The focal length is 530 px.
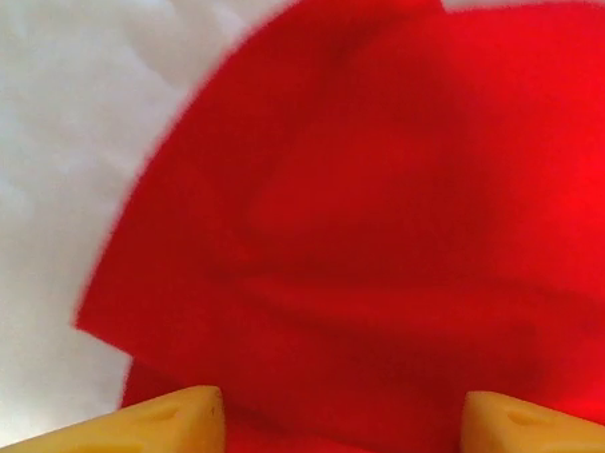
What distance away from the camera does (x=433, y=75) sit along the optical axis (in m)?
0.101

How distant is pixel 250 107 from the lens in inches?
4.10

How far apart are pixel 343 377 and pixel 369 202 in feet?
0.117

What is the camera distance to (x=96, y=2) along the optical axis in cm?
10.3

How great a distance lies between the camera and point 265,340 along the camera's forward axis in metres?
0.106

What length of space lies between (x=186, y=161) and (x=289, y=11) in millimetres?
35

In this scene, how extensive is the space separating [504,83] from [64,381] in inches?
4.20

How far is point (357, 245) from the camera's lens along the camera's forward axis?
0.340 feet

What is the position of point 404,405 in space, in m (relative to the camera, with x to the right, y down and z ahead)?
(0.021, 0.037, 0.106)

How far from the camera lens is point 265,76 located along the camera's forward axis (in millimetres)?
104

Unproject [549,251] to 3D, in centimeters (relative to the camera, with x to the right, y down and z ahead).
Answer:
(5.1, 0.5, 10.5)

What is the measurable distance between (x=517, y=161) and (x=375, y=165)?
0.095 feet

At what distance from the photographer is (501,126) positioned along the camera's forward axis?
10.2cm

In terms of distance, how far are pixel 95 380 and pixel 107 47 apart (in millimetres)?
66

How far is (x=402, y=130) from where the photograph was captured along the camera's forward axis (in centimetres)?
10.2

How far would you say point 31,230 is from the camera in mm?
106

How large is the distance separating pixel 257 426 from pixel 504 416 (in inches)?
2.02

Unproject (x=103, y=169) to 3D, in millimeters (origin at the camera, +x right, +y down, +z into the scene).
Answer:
(-39, -11, 105)
